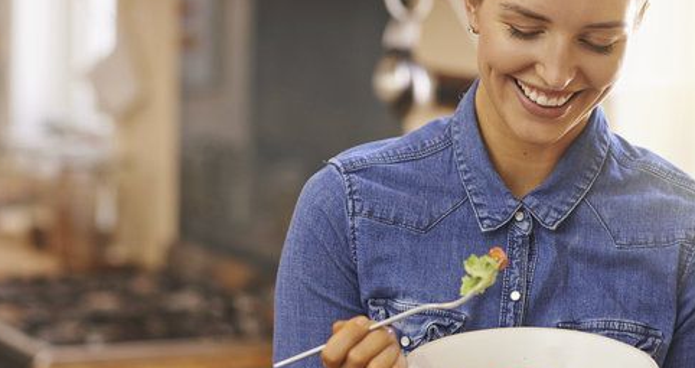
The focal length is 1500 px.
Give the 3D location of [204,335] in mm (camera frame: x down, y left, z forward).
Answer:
(330, 313, 3289)

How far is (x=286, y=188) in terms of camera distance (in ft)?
11.8

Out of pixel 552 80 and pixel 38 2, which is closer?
pixel 552 80

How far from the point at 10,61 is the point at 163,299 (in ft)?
6.67

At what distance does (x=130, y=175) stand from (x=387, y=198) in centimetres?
305

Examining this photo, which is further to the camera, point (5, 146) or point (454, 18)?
point (5, 146)

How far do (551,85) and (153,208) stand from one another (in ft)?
10.2

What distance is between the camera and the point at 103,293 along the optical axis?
12.2 feet

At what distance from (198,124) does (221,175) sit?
0.17 meters

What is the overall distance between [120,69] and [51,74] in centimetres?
128

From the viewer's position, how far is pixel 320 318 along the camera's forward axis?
4.24 feet

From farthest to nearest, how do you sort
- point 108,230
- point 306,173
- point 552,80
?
point 108,230 > point 306,173 > point 552,80

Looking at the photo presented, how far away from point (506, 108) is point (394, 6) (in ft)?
4.90

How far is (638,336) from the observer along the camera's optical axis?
50.0 inches

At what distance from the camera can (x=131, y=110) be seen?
14.0ft

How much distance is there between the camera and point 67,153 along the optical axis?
4.39 m

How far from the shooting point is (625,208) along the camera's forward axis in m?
1.31

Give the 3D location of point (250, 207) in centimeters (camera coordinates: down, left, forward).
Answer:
(6, 24, 375)

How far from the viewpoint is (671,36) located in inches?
94.7

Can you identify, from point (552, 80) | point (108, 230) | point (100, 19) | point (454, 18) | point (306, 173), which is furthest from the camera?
point (100, 19)

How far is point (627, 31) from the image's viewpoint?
1210 millimetres

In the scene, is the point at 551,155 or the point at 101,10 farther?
the point at 101,10

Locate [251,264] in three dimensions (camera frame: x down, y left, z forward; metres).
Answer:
(0.20, 0.24, 3.74)
